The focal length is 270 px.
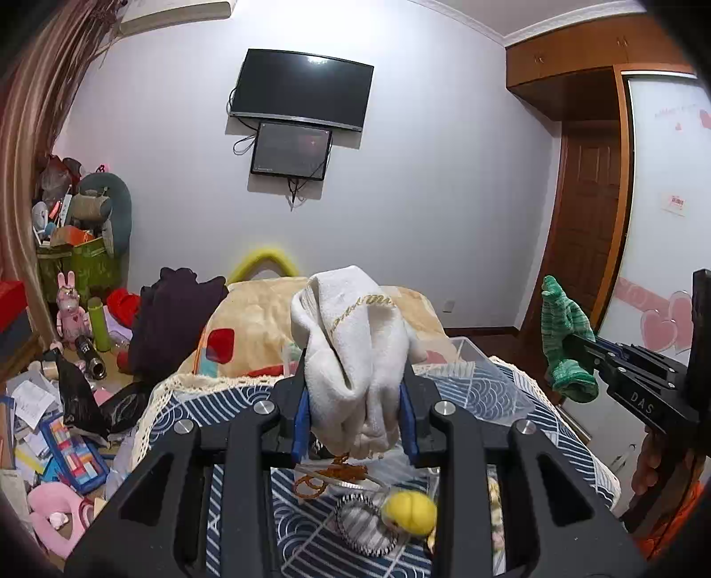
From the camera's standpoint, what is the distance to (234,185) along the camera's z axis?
1.296 meters

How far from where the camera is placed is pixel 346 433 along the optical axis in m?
0.094

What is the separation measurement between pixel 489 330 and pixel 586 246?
109.7 cm

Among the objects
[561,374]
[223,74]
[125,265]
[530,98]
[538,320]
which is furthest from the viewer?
[538,320]

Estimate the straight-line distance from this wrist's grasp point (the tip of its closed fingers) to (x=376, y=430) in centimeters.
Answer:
4.3

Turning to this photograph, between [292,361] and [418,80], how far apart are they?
1750 mm

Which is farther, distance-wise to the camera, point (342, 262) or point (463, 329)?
point (463, 329)

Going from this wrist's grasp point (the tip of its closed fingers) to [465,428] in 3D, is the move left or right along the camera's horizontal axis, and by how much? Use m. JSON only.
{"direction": "right", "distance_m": 0.031}

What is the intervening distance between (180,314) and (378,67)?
1613 millimetres

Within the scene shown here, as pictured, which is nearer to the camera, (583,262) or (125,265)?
(125,265)

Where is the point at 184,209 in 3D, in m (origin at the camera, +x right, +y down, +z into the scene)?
(-0.951, -0.433, 1.259)

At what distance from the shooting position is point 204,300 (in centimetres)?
67.7

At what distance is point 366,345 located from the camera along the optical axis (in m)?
0.098

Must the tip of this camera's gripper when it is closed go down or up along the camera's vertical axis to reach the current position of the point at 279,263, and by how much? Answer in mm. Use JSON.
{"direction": "up", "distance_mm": 170}

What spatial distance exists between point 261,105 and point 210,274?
97.9cm

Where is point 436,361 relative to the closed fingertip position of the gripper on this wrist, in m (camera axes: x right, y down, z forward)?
(0.118, 0.073, 0.248)

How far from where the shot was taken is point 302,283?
829 millimetres

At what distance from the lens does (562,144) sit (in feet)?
5.216

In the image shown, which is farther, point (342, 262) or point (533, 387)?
point (342, 262)

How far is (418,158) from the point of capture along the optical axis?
1484 mm

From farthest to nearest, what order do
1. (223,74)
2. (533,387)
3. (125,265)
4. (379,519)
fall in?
(125,265)
(223,74)
(533,387)
(379,519)

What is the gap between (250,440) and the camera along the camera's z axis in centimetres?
6.1

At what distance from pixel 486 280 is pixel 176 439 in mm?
2156

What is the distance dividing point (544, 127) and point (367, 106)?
1588mm

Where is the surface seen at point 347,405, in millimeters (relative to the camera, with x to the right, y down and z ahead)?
(-3, 41, 88)

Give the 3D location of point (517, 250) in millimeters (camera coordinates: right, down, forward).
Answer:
(1303, -303, 1918)

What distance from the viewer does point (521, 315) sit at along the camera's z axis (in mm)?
2125
